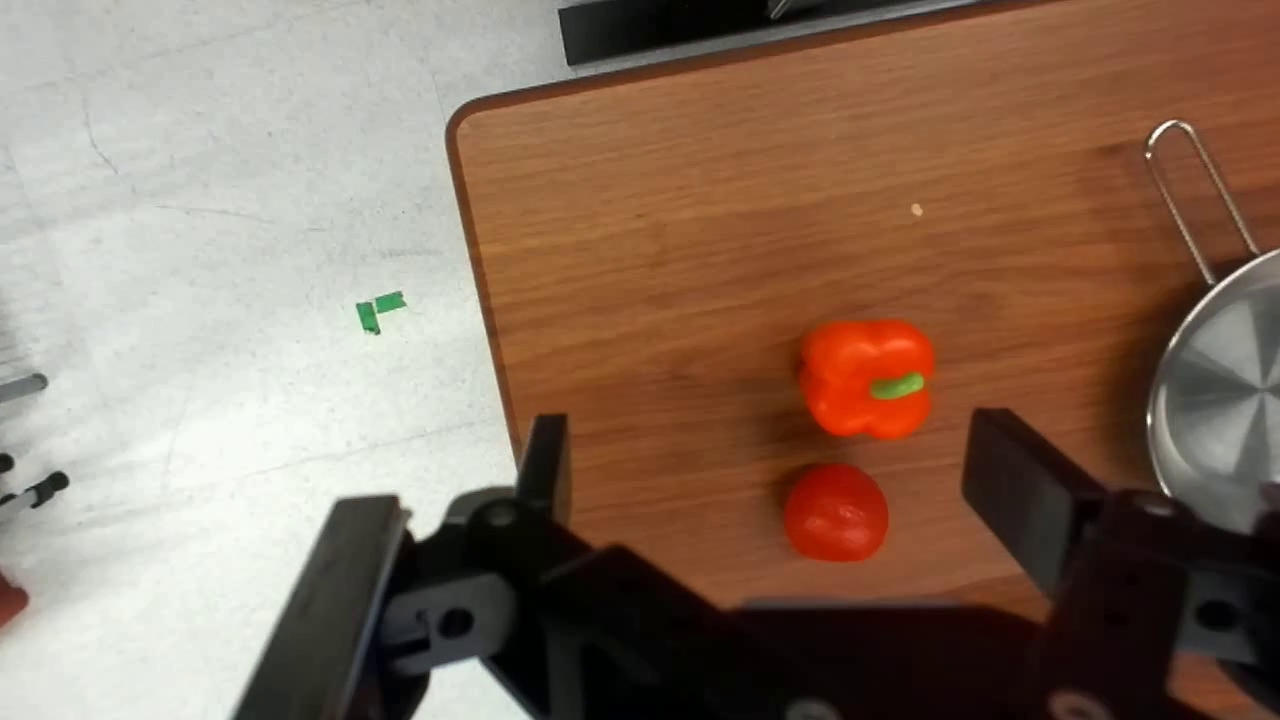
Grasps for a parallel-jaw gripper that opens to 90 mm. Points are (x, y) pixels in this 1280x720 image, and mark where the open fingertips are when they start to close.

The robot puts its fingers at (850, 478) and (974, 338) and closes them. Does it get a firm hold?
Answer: No

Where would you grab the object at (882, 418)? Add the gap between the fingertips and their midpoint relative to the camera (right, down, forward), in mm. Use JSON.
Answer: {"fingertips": [[778, 374], [944, 376]], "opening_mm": 64, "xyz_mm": [85, 6, 281]}

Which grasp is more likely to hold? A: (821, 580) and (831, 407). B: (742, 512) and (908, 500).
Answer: B

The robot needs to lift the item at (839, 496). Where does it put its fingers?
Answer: [[762, 538], [887, 460]]

